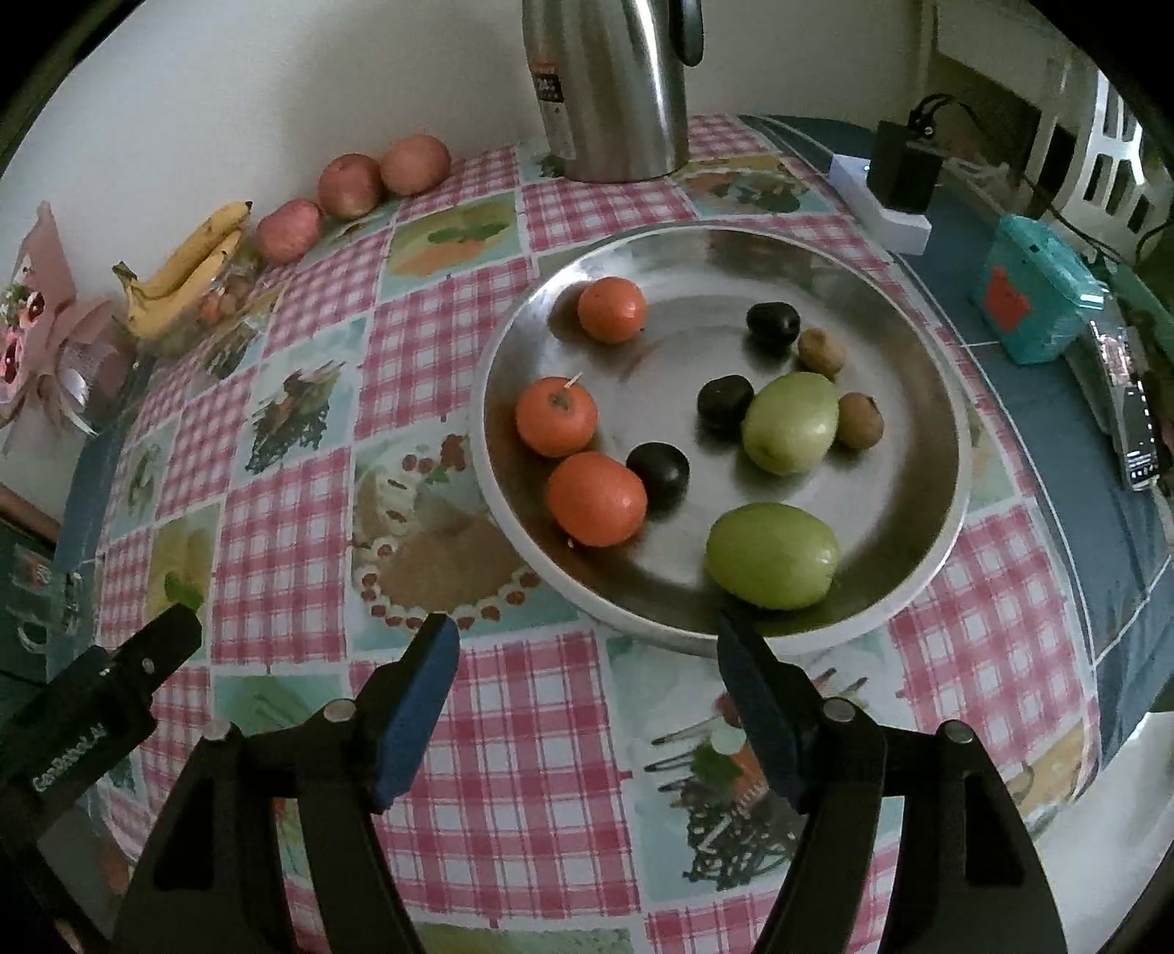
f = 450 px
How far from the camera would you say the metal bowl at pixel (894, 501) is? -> around 16.8 cm
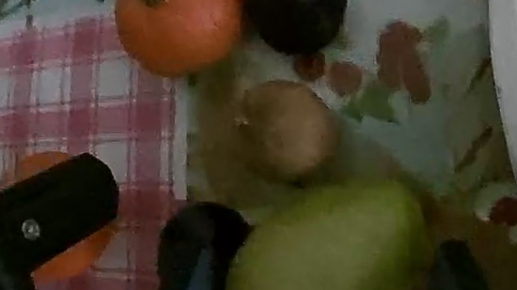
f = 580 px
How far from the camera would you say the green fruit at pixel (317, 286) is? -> around 11.2 cm
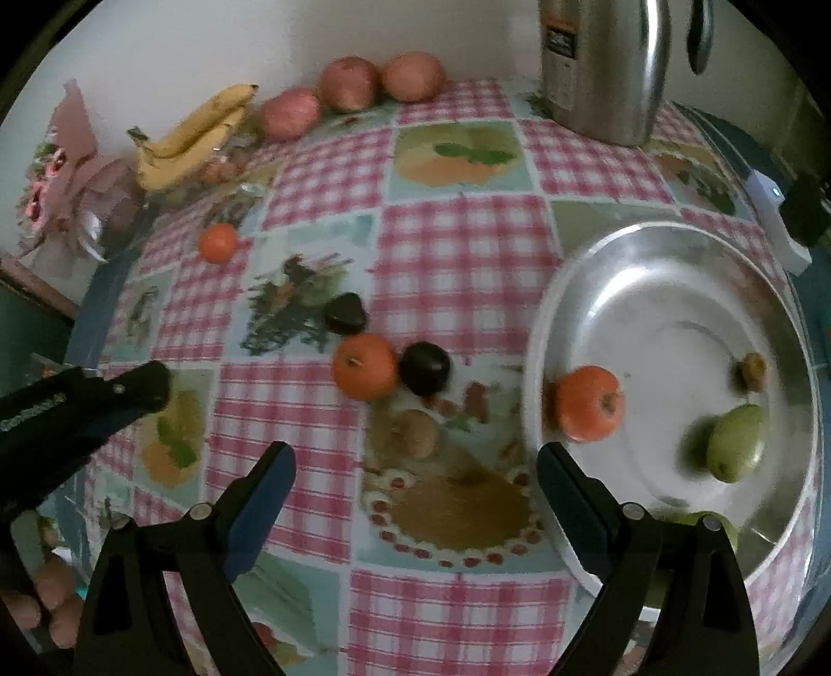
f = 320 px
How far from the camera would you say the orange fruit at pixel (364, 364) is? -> around 15.5 cm
